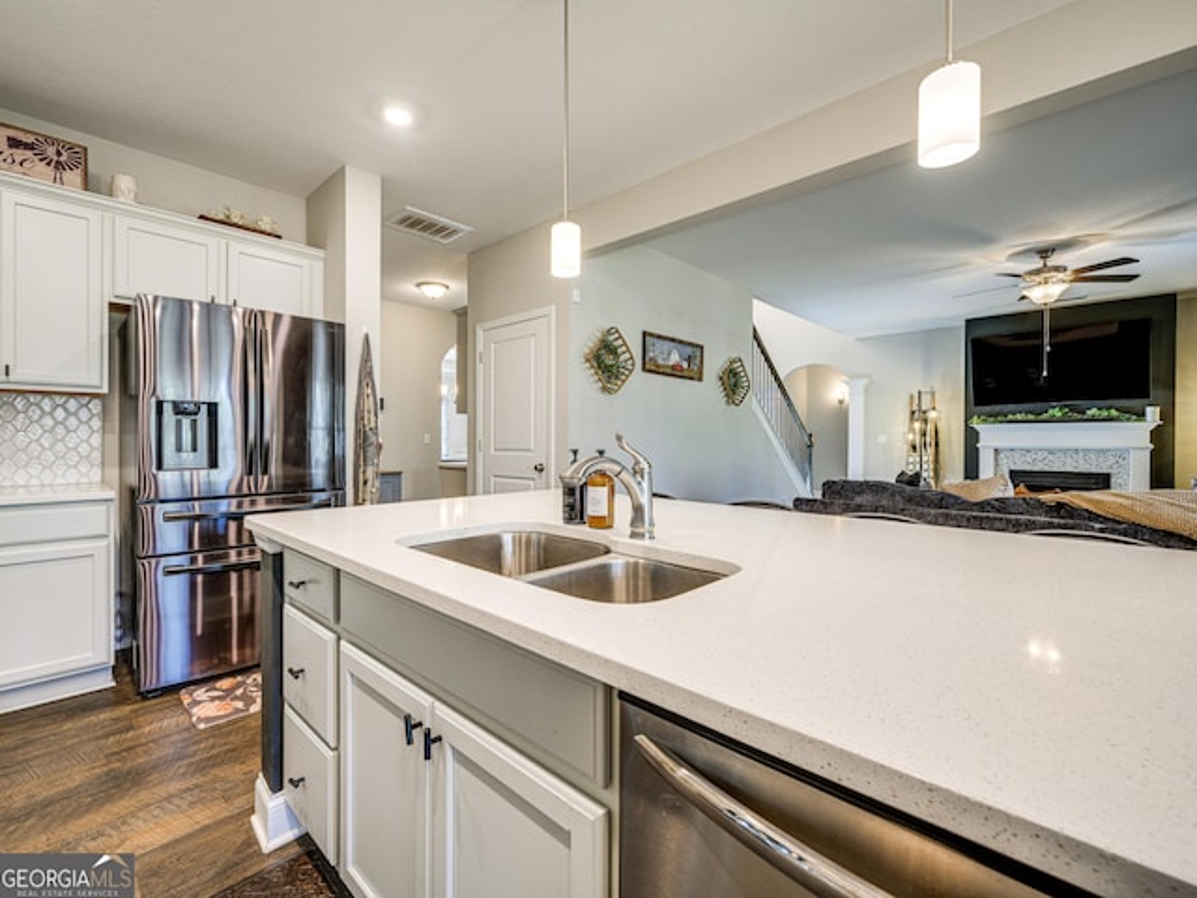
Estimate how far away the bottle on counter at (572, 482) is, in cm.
166.0
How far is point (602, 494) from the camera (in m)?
1.556
